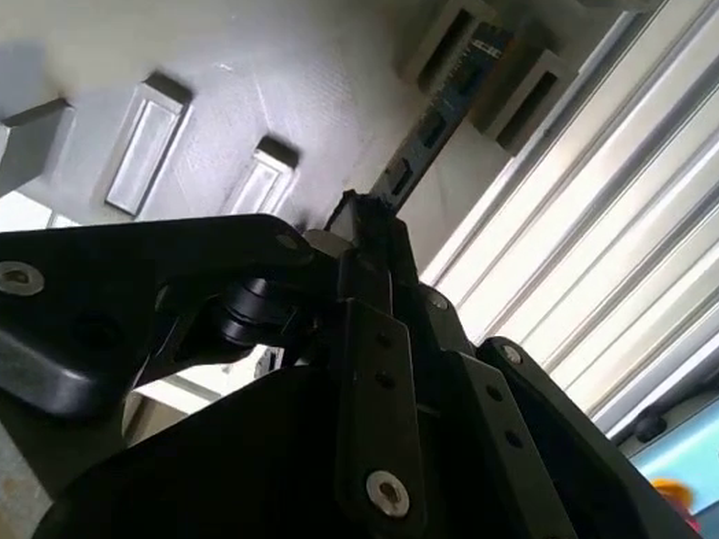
From this vantage point, how far off is the spot at pixel x=279, y=250?
about 10.7 centimeters
which one closer to camera, the spot at pixel x=206, y=121 or the spot at pixel x=690, y=344?
the spot at pixel x=206, y=121
How far does the camera sit from the spot at pixel x=225, y=413?
about 7.5 centimeters
I need to know which of the spot at pixel x=21, y=449 and the spot at pixel x=651, y=466 is farther from the camera.
the spot at pixel x=651, y=466
Let me know the depth of the spot at pixel x=684, y=181.
about 23.1 centimeters
Please give distance of the spot at pixel x=21, y=449 from the spot at pixel x=684, y=181.
about 25.2 centimeters
